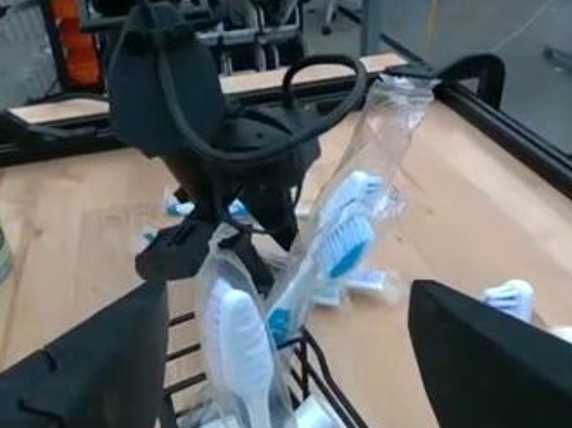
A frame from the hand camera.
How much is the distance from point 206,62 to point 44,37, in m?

2.572

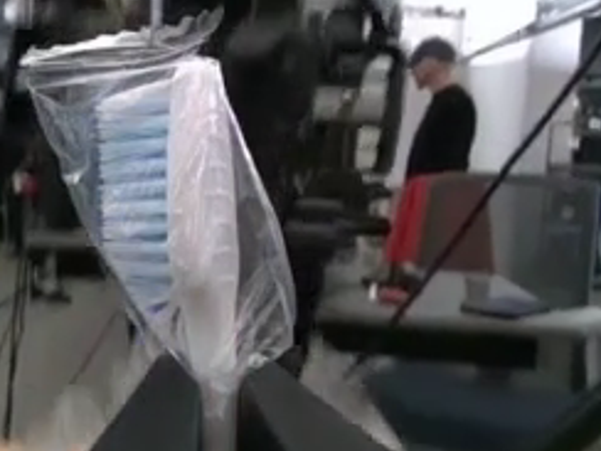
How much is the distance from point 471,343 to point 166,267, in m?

1.047

